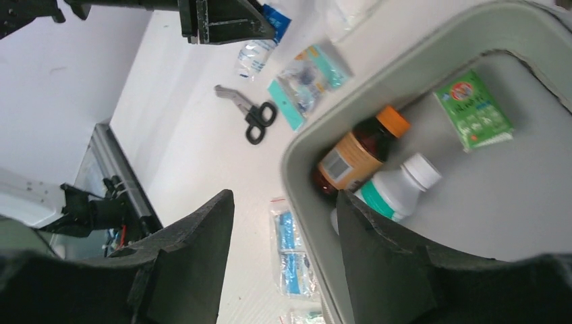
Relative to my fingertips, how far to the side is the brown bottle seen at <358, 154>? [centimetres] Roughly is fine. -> right: 7 cm
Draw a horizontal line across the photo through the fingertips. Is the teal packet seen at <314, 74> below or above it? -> above
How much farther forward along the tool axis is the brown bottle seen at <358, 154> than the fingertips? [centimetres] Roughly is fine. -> about 9 cm
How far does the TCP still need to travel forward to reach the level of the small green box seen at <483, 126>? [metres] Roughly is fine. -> about 0.08 m
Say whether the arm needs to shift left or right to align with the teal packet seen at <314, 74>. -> right
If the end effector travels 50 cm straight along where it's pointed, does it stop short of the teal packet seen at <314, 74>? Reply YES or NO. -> NO
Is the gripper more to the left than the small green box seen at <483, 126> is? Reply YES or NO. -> YES
